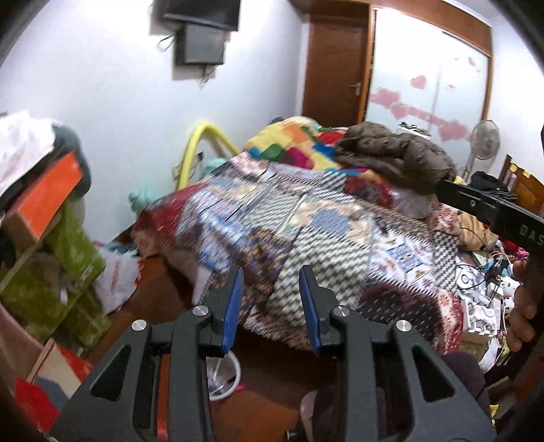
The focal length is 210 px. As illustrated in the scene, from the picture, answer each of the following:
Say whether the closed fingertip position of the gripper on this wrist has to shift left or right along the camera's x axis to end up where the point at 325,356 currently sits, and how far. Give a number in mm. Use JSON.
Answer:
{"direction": "right", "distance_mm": 21}

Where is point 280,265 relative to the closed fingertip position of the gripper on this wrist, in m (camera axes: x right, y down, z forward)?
(0.018, 0.070, 0.331)

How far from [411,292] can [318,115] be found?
9.670 feet

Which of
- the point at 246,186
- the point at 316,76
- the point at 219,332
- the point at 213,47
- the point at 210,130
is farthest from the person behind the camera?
the point at 316,76

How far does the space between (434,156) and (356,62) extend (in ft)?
8.119

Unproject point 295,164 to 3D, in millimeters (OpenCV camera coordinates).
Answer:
(102, -237, 890)

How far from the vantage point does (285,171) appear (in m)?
0.887

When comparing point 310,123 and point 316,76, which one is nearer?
point 310,123

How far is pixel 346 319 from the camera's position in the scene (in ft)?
0.240

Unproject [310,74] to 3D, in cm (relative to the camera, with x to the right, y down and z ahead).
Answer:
(55.4, -207.7, 244.1)

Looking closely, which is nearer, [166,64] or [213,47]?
[166,64]

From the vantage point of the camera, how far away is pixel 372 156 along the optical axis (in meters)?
0.755

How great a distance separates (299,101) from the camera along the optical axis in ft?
8.992

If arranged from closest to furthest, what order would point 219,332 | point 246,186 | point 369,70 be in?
point 219,332
point 246,186
point 369,70

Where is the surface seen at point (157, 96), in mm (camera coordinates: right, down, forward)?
(-657, -703, 910)

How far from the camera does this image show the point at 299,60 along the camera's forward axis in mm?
2318

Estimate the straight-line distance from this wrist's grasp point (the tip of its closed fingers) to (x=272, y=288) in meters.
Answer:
0.349

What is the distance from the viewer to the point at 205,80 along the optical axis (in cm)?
116.8

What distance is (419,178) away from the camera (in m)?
0.610

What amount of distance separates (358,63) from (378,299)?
2.950m

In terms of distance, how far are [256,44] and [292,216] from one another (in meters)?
1.843

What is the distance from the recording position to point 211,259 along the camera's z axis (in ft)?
1.536

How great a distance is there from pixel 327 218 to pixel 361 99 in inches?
79.17

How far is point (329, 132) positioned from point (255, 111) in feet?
3.568

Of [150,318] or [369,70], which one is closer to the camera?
[150,318]

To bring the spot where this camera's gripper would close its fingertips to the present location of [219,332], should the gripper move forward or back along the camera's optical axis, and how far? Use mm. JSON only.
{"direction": "back", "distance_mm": 58}

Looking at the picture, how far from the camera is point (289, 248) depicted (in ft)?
1.594
